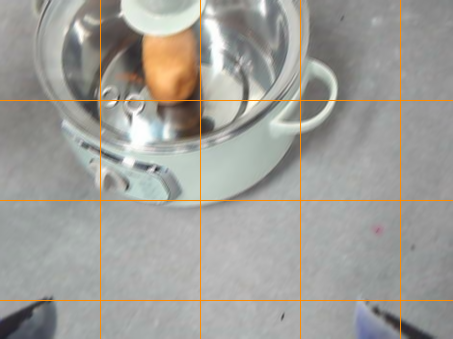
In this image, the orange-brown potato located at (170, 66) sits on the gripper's left.
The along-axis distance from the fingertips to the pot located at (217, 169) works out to 0.260 m.
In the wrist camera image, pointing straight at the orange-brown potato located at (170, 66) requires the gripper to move up.
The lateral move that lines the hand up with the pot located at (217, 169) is 0.003 m right.
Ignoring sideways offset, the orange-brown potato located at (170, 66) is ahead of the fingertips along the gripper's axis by 0.306 m.
